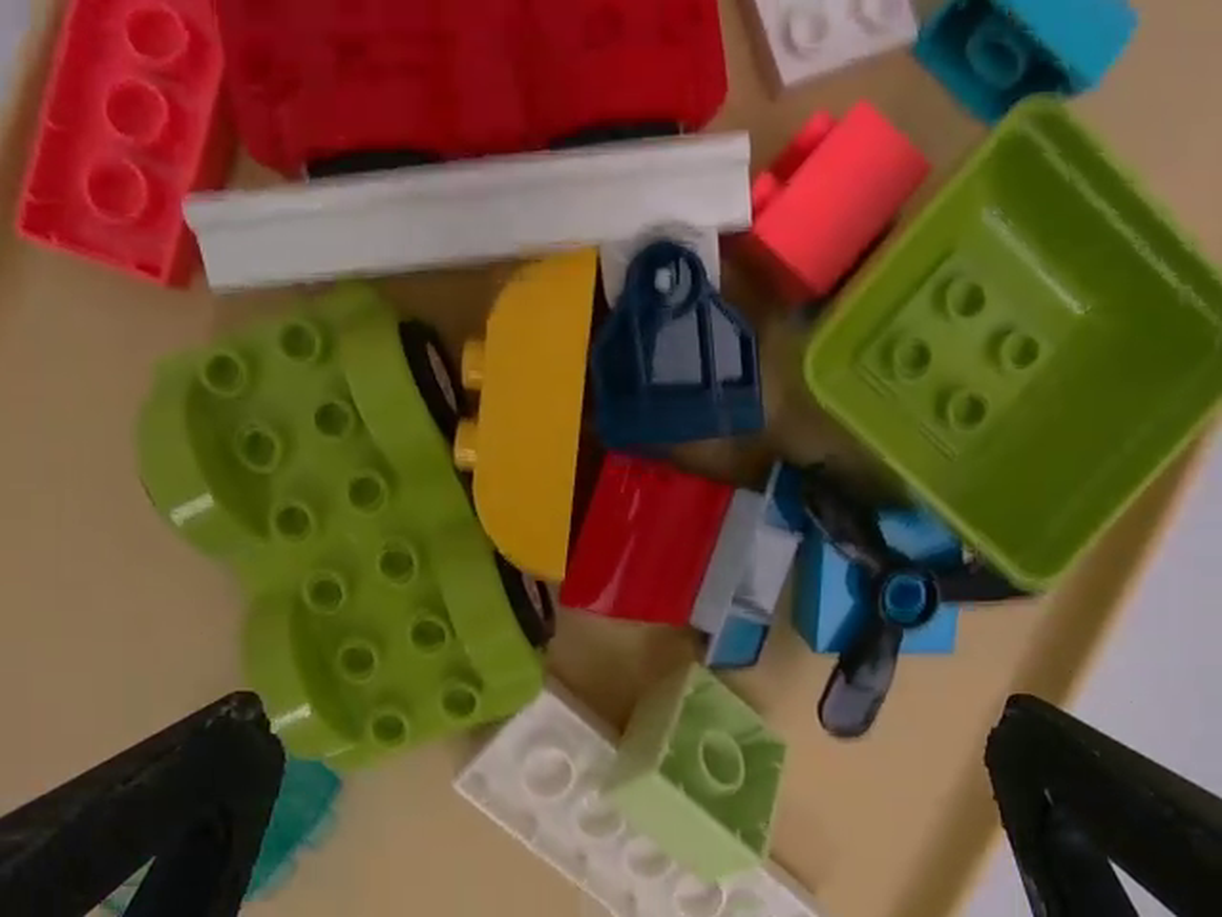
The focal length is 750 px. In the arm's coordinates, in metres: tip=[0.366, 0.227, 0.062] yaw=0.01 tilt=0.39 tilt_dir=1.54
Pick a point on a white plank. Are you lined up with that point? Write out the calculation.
White plank: pixel (468, 205)
Where the gripper would land: (625, 614)
Offset right in the picture ≈ -0.027 m
Offset up in the picture ≈ 0.078 m
Picture right, in the arm's axes = (cos(yaw), sin(yaw)) = (cos(0.01), sin(0.01)) = (1.000, 0.010)
Picture up, in the arm's axes = (-sin(yaw), cos(yaw)) = (-0.010, 1.000)
Move = offset right · picture right + offset up · picture up = -0.027 · (1.000, 0.010) + 0.078 · (-0.010, 1.000) = (-0.028, 0.078) m
New position = tip + move = (0.366, 0.227) + (-0.028, 0.078) = (0.338, 0.305) m
Distance to move = √((-0.028)² + 0.078²) = 0.083 m
Lined up (within 0.02 m)? 0.083 ≥ 0.02, so no
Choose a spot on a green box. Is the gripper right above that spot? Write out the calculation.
Green box: pixel (1012, 335)
Where the gripper would land: (625, 614)
Offset right in the picture ≈ 0.083 m
Offset up in the picture ≈ 0.057 m
Picture right, in the arm's axes = (cos(yaw), sin(yaw)) = (cos(0.01), sin(0.01)) = (1.000, 0.010)
Picture up, in the arm's axes = (-sin(yaw), cos(yaw)) = (-0.010, 1.000)
Move = offset right · picture right + offset up · picture up = 0.083 · (1.000, 0.010) + 0.057 · (-0.010, 1.000) = (0.082, 0.058) m
New position = tip + move = (0.366, 0.227) + (0.082, 0.058) = (0.448, 0.285) m
Distance to move = √(0.082² + 0.058²) = 0.100 m
Lined up (within 0.02 m)? 0.100 ≥ 0.02, so no
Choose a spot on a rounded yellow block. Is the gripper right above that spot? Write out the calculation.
Rounded yellow block: pixel (535, 413)
Where the gripper would land: (625, 614)
Offset right in the picture ≈ -0.017 m
Offset up in the picture ≈ 0.041 m
Picture right, in the arm's axes = (cos(yaw), sin(yaw)) = (cos(0.01), sin(0.01)) = (1.000, 0.010)
Picture up, in the arm's axes = (-sin(yaw), cos(yaw)) = (-0.010, 1.000)
Move = offset right · picture right + offset up · picture up = -0.017 · (1.000, 0.010) + 0.041 · (-0.010, 1.000) = (-0.017, 0.041) m
New position = tip + move = (0.366, 0.227) + (-0.017, 0.041) = (0.349, 0.268) m
Distance to move = √((-0.017)² + 0.041²) = 0.044 m
Lined up (within 0.02 m)? 0.044 ≥ 0.02, so no
